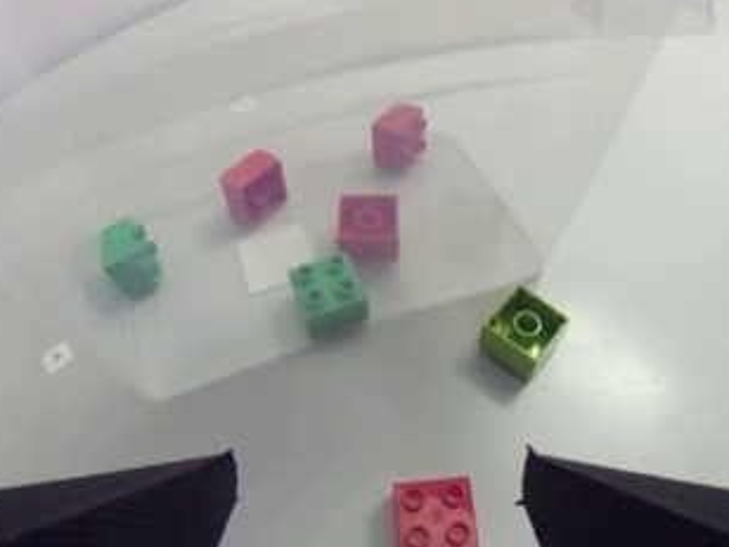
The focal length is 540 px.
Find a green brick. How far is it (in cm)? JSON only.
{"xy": [330, 290], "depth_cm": 23.1}
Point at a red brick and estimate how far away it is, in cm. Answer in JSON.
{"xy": [439, 522], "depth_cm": 20.1}
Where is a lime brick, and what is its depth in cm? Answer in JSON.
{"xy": [524, 330], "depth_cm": 25.5}
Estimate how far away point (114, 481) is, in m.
0.070
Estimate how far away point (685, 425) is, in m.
0.237
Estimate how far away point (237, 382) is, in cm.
25.7
